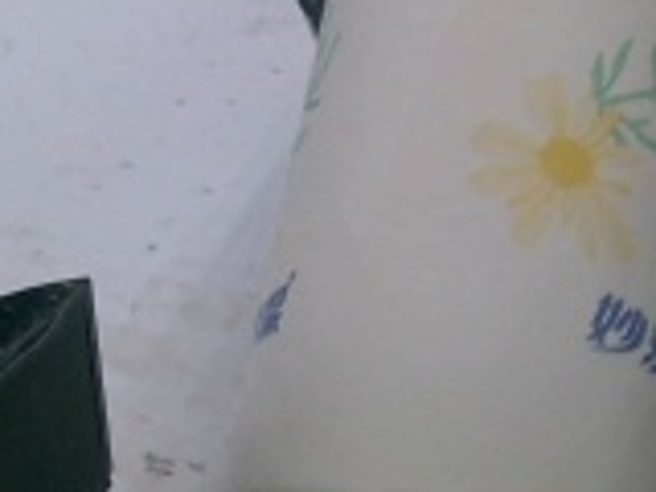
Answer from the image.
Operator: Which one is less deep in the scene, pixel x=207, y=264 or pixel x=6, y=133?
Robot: pixel x=207, y=264
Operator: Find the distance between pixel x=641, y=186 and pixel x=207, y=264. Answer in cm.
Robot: 19.1
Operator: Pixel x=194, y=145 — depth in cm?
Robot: 33.1
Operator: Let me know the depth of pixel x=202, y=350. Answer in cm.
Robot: 25.8
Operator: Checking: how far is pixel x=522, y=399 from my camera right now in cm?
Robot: 8.8
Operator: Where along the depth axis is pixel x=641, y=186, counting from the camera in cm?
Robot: 11.1
